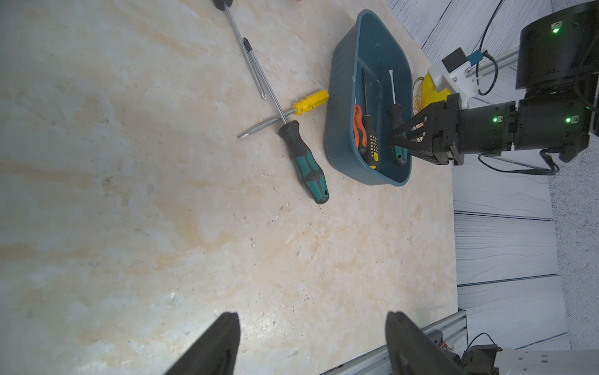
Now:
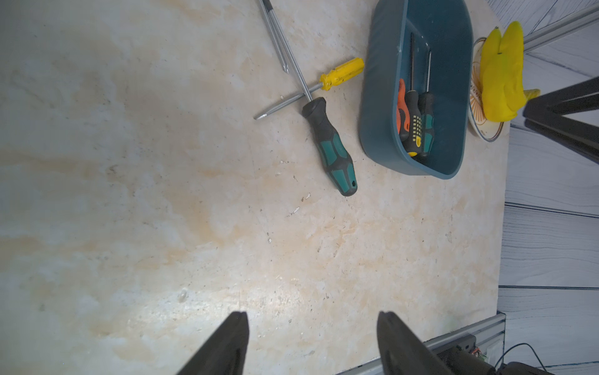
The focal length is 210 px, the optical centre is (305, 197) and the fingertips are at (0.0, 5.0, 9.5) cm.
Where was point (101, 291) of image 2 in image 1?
[91, 296]
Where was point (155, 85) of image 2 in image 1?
[149, 107]
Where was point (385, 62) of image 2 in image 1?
[343, 89]
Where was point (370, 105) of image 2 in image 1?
[331, 124]
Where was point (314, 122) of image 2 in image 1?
[289, 141]
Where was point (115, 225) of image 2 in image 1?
[108, 232]
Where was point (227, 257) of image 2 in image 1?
[214, 261]
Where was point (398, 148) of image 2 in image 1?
[359, 160]
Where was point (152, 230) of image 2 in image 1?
[144, 237]
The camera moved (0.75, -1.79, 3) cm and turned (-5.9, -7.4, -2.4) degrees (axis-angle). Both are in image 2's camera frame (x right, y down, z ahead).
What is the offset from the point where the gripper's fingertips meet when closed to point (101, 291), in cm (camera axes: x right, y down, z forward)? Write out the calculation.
In image 1: (91, 296)
Lens distortion: small
Corrected for the turn = (91, 296) rotated by (5.9, 7.4, 2.4) degrees = (144, 255)
Shift in x = 144 - 101 = 43 px
Pixels from centre = 144 - 305 = -161 px
Depth = (focal length · move right - pixels from centre · move ahead) / shift = (210 · 0.75 - (-161) · 3) / 43 = (157.5 - (-483)) / 43 = 640.5 / 43 = 14.9 cm
Right of the camera ≈ -14.6 cm
Down from the camera ≈ 6.2 cm
From the fingertips = (right, down, depth) - fingertips = (-14.6, 6.2, 14.9) - (0.0, 5.0, 9.5) = (-14.6, 1.2, 5.4) cm
Is that point where the fingertips would close? no
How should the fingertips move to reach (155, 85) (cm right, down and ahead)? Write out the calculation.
In image 1: (149, 107)
Lens distortion: small
Corrected for the turn = (149, 107) rotated by (5.9, 7.4, 2.4) degrees = (185, 83)
Shift in x = 185 - 155 = 30 px
Pixels from centre = 185 - 305 = -120 px
Depth = (focal length · move right - pixels from centre · move ahead) / shift = (210 · 0.75 - (-120) · 3) / 30 = (157.5 - (-360)) / 30 = 517.5 / 30 = 17.2 cm
Right of the camera ≈ -12.3 cm
Down from the camera ≈ -8.6 cm
From the fingertips = (right, down, depth) - fingertips = (-12.3, -8.6, 17.2) - (0.0, 5.0, 9.5) = (-12.3, -13.6, 7.7) cm
Is that point where the fingertips would close? no
